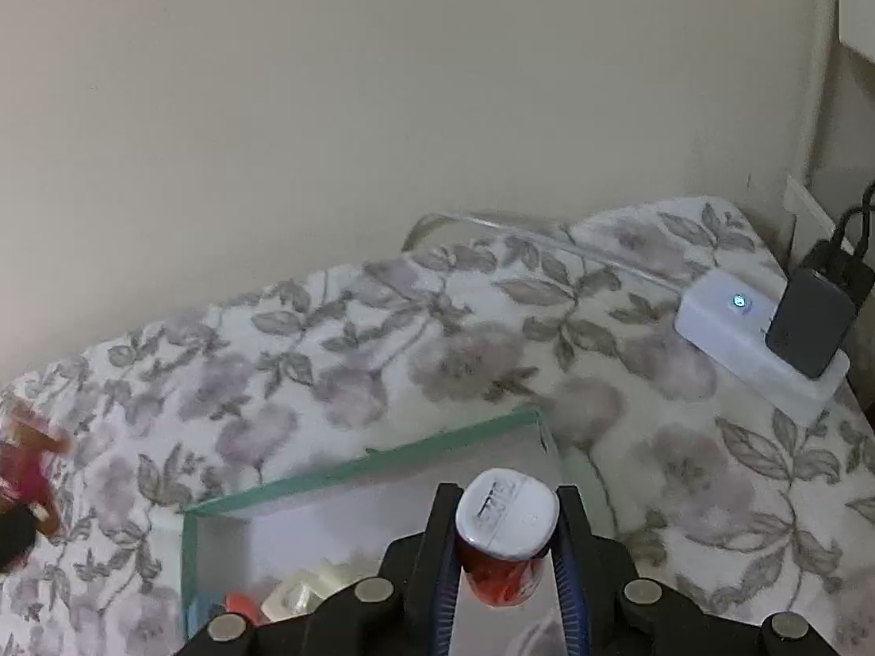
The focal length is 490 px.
Question: Which of the white cap at <508, 514> or the dark adapter would a compact lightbox less easily hold for photographing?
Answer: the dark adapter

Question: Would a sticker reading 'bigger of the pair' be misplaced if it went on the dark adapter rather than the white cap at <508, 514>?
Answer: no

Question: In image coordinates where y increases downward, which object has the bigger y value: the dark adapter or the white cap at <508, 514>?
Answer: the white cap

Question: In a depth map from this camera where larger values mean farther, would the white cap at <508, 514> have a larger value than the dark adapter?
Answer: no

Question: Putting the white cap at <508, 514> and the dark adapter in a lunchbox without changing their sideways order in the image, on which side does the dark adapter end up: left or right?
Answer: right

Question: Would the white cap at <508, 514> need a longer hook than the dark adapter to pull it in to the camera?
Answer: no

